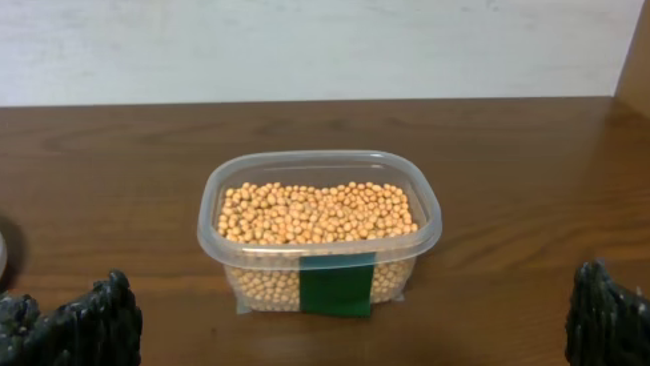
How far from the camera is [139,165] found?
46.7cm

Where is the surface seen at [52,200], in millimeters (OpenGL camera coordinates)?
(-257, -16, -418)

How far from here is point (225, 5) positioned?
21.02 inches

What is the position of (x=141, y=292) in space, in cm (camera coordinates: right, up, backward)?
(-13.2, -7.9, -32.2)

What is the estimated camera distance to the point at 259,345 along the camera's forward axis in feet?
0.936

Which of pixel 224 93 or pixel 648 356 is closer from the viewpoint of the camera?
pixel 648 356

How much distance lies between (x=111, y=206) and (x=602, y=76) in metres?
0.710

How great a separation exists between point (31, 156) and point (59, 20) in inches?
6.70

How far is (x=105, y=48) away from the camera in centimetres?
54.5

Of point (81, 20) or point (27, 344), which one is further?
point (81, 20)

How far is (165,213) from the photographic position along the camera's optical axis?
0.399 meters

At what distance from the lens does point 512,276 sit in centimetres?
34.4

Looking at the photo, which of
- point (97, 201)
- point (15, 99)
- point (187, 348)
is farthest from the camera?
point (15, 99)

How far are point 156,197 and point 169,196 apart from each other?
0.040ft

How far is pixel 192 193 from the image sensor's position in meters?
0.425

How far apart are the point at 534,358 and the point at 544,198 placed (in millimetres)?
205

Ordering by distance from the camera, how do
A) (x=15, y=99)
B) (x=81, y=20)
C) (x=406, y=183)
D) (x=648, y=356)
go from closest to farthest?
1. (x=648, y=356)
2. (x=406, y=183)
3. (x=81, y=20)
4. (x=15, y=99)

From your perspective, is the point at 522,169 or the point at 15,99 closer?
the point at 522,169

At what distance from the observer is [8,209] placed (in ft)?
1.335

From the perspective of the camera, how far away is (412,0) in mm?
555

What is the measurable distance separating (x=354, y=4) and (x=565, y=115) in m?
0.345

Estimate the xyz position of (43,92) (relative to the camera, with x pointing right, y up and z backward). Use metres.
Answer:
(-0.364, 0.118, -0.567)

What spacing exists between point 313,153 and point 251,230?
0.089 m
